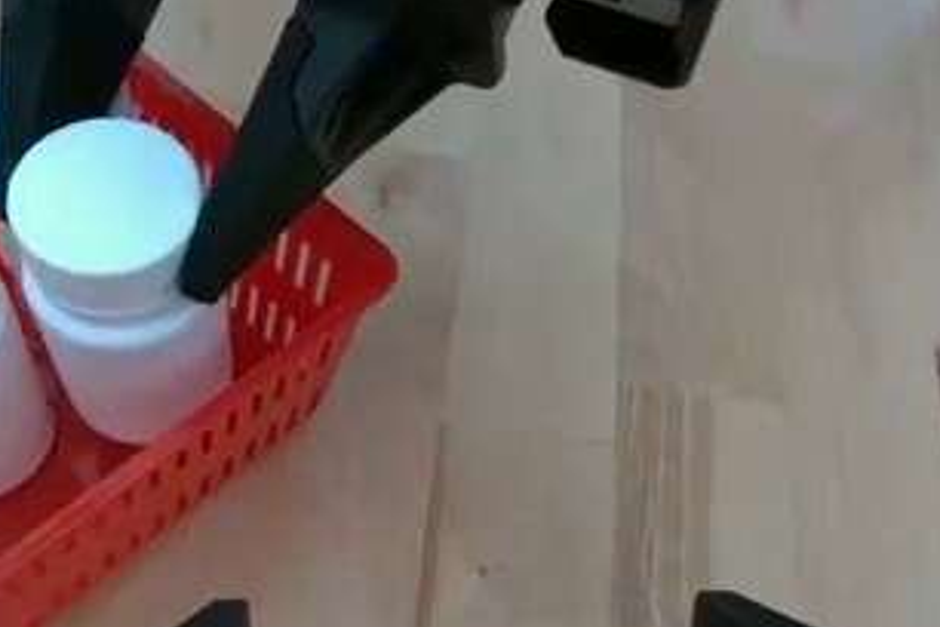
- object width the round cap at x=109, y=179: 34 millimeters
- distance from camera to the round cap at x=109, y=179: 185 millimeters
